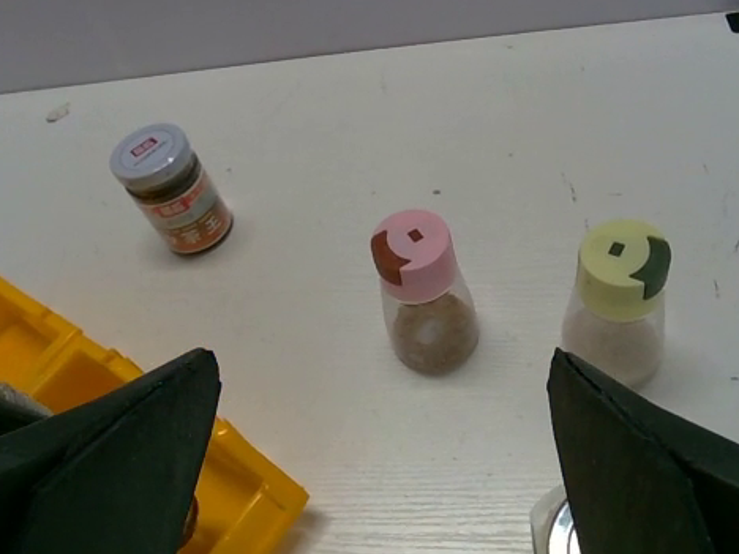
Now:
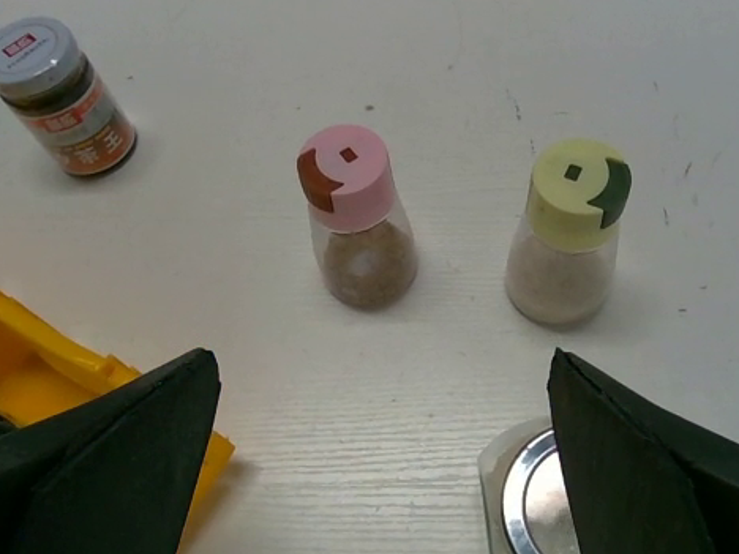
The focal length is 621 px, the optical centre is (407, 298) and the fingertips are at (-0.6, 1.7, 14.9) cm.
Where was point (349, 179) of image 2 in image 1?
[415, 256]
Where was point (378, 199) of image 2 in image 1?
[441, 274]
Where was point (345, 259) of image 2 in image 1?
[412, 328]
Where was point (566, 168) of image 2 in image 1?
[610, 245]
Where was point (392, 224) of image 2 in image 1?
[455, 297]
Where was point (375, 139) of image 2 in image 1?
[439, 221]
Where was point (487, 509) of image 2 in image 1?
out of view
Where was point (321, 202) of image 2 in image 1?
[391, 277]
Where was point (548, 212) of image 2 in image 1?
[594, 285]
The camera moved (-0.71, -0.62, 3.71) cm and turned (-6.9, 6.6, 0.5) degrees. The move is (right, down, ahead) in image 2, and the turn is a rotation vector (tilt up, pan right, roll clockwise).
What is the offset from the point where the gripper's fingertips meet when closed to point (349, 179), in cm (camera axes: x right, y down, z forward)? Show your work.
In image 1: (415, 256)
Lens distortion: small
Without the rotation = (415, 256) rotated by (6.9, -6.6, -0.5) degrees = (342, 180)
Shift in x = 342 - 349 = -7 px, too small to triangulate
Estimated depth ≈ 30.8 cm
Right of the camera = (x - centre x) · depth / focal length = (349 - 407) · 30.8 / 621 = -2.9 cm
Down from the camera = (y - centre y) · depth / focal length = (179 - 298) · 30.8 / 621 = -5.9 cm
Offset = (right, down, depth) - fingertips = (-2.9, -5.9, 30.8) - (-0.6, 1.7, 14.9) = (-2.3, -7.6, 15.9) cm
Is that point where the fingertips would close? no
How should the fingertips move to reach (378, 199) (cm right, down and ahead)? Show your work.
In image 1: (441, 274)
Lens distortion: small
Without the rotation = (441, 274) rotated by (6.9, -6.6, -0.5) degrees = (369, 198)
Shift in x = 369 - 378 = -9 px, too small to triangulate
Estimated depth ≈ 31.8 cm
Right of the camera = (x - centre x) · depth / focal length = (378 - 407) · 31.8 / 621 = -1.5 cm
Down from the camera = (y - centre y) · depth / focal length = (199 - 298) · 31.8 / 621 = -5.1 cm
Offset = (right, down, depth) - fingertips = (-1.5, -5.1, 31.8) - (-0.6, 1.7, 14.9) = (-0.9, -6.8, 16.9) cm
Is that point where the fingertips would close? no
